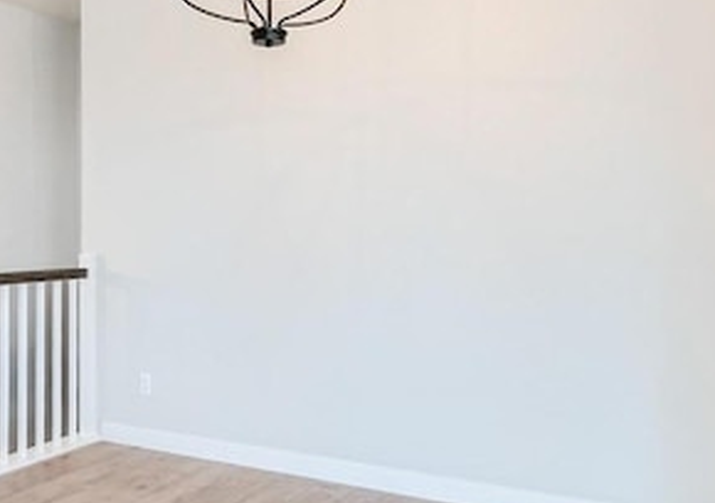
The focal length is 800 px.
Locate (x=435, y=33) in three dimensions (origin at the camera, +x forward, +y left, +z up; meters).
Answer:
(3.42, -0.30, 0.91)

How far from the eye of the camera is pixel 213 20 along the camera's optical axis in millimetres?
3826

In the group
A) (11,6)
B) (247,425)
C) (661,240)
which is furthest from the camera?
(11,6)

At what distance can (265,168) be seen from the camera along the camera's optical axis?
3.75 meters

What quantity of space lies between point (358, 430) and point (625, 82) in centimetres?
177

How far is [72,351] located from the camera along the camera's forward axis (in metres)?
4.04

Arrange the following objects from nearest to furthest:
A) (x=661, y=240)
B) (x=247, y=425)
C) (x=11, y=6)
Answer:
(x=661, y=240) → (x=247, y=425) → (x=11, y=6)

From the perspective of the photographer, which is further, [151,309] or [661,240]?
[151,309]

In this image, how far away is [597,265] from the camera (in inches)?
127

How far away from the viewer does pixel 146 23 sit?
4.01 metres

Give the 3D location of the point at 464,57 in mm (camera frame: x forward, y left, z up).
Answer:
(3382, -413, 788)

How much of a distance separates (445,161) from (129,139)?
5.55 ft

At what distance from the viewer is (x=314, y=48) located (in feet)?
11.9

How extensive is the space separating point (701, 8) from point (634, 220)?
30.4 inches

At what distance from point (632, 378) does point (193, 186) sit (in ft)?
6.95

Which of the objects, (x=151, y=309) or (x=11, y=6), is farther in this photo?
(x=11, y=6)

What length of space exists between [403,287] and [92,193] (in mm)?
1811

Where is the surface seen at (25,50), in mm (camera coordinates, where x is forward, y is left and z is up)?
(5029, 2197, 1332)

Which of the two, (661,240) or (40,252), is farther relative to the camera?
(40,252)

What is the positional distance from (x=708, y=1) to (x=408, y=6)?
1.10 metres

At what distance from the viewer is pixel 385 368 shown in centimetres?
354

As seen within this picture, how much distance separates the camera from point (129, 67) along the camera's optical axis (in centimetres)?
406

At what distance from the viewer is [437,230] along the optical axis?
3.44 metres
